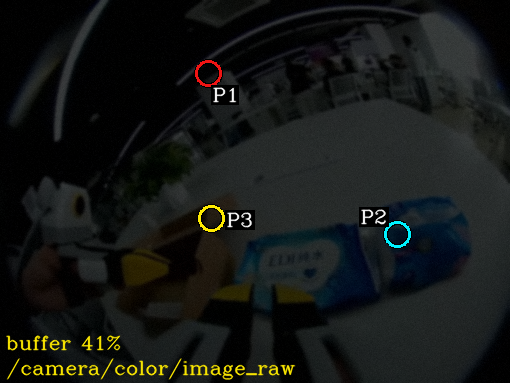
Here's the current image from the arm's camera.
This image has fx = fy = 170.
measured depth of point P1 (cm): 398.6
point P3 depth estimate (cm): 27.5
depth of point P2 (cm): 12.7
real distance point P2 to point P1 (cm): 605.4
